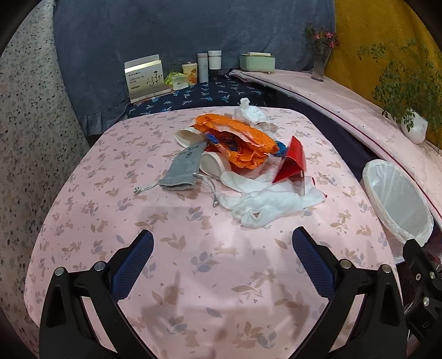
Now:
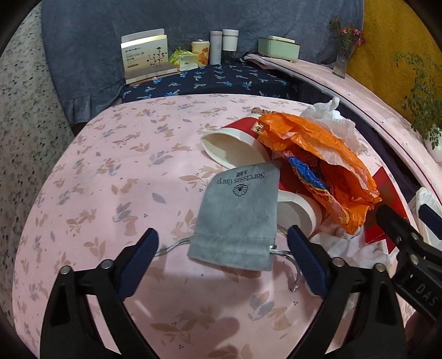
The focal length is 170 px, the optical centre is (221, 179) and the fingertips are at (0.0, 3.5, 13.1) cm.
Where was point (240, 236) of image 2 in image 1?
[183, 171]
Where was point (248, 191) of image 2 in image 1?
[191, 154]
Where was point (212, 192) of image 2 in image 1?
[177, 159]
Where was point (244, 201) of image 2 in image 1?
[188, 159]
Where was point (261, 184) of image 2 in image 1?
[196, 150]
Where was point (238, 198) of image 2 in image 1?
[187, 159]
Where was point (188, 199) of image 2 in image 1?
[165, 164]
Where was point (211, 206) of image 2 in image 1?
[174, 165]
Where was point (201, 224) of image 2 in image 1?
[168, 172]
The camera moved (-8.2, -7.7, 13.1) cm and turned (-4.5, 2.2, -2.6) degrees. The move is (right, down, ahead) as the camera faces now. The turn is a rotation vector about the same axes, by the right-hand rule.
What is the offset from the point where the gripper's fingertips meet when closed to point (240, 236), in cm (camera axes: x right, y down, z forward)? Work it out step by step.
Match in image 1: (183, 171)
Lens distortion: small
Without the rotation = (183, 171) rotated by (4.5, -2.2, 2.6) degrees = (176, 156)
Disparity in y = 156 - 236 = -80 px
Pixels from centre = 156 - 179 = -23 px
Depth = (focal length * move down - pixels from centre * move ahead) / disparity = (170 * (-7.7) - (-23) * 13.1) / (-80) = (-1309 - (-301.3)) / (-80) = -1007.7 / (-80) = 12.6 cm
Right of the camera: about 1.5 cm
Down from the camera: about 4.4 cm
Offset = (right, down, depth) - fingertips = (1.5, 4.4, 12.6) - (0.0, 3.5, 13.1) = (1.5, 0.9, -0.5) cm
Would the fingertips close on that exact spot? yes
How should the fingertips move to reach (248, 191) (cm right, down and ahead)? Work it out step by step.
Match in image 1: (191, 154)
Lens distortion: small
Without the rotation = (191, 154) rotated by (4.5, -2.2, 2.6) degrees = (185, 138)
Disparity in x = 185 - 248 = -63 px
Pixels from centre = 185 - 221 = -36 px
Depth = (focal length * move right - pixels from centre * move ahead) / disparity = (170 * (-8.2) - (-36) * 13.1) / (-63) = (-1394 - (-471.6)) / (-63) = -922.4 / (-63) = 14.6 cm
Right of the camera = (x - centre x) * depth / focal length = (248 - 221) * 14.6 / 170 = 2.3 cm
Down from the camera = (y - centre y) * depth / focal length = (191 - 179) * 14.6 / 170 = 1.0 cm
Offset = (right, down, depth) - fingertips = (2.3, 1.0, 14.6) - (0.0, 3.5, 13.1) = (2.3, -2.5, 1.5) cm
Would the fingertips close on that exact spot? no
